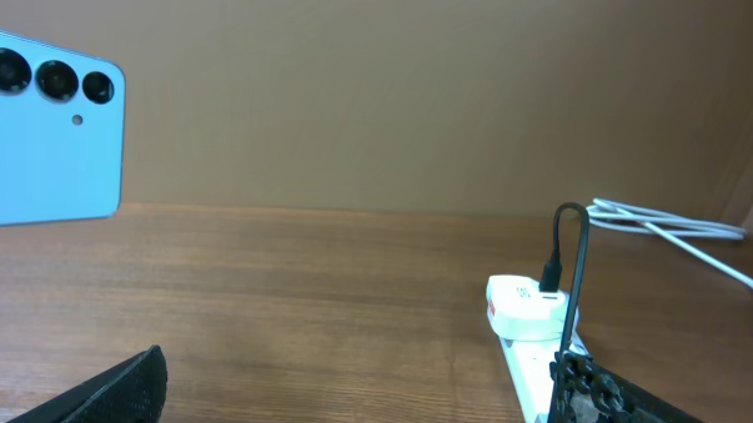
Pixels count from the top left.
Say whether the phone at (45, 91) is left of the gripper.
yes
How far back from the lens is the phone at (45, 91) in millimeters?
roughly 158 millimeters
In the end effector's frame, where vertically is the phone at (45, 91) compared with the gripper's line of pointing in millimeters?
53 millimeters up
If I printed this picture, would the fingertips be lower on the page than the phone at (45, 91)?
yes
